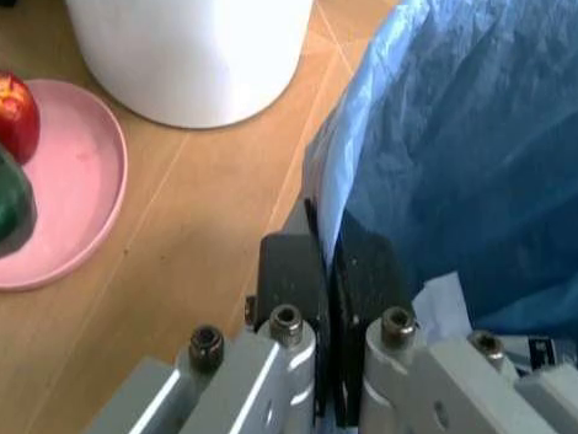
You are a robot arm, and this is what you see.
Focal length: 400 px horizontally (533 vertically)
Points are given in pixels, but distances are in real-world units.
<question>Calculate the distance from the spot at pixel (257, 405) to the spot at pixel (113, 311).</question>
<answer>40.6cm</answer>
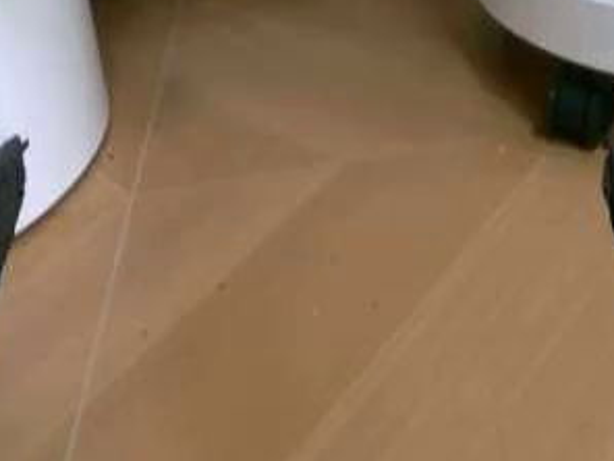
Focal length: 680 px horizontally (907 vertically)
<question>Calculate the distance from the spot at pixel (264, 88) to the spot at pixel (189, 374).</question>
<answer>31.4cm</answer>
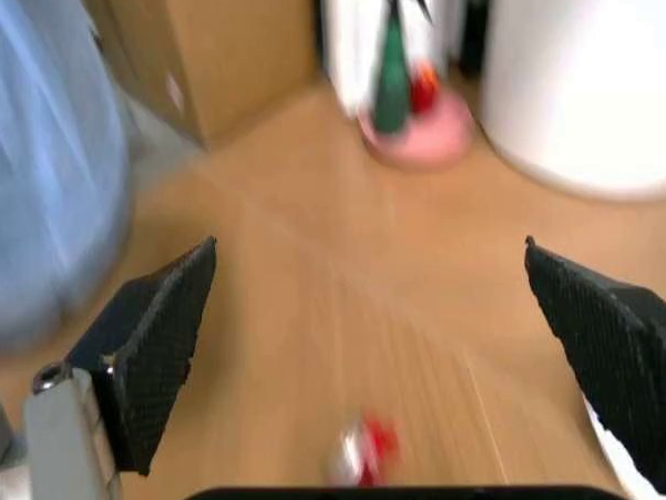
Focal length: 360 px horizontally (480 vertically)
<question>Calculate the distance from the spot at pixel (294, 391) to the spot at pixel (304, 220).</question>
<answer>21.3cm</answer>
